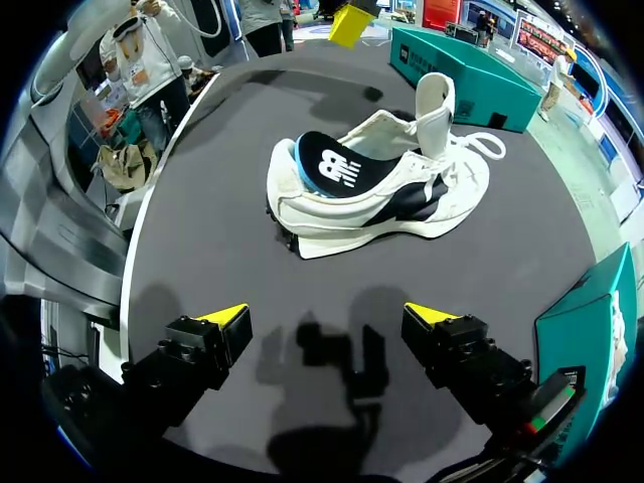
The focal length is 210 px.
What's the camera's distance to the dark insole at (326, 167)?
A) 6.7 centimeters
B) 16.9 centimeters
C) 10.6 centimeters
D) 4.2 centimeters
B
Guess how far pixel (358, 212) is from the lens.
A) 17.7 centimeters
B) 32.9 centimeters
A
distance camera pixel (248, 143)
A) 20.3 centimeters
B) 34.8 centimeters
B
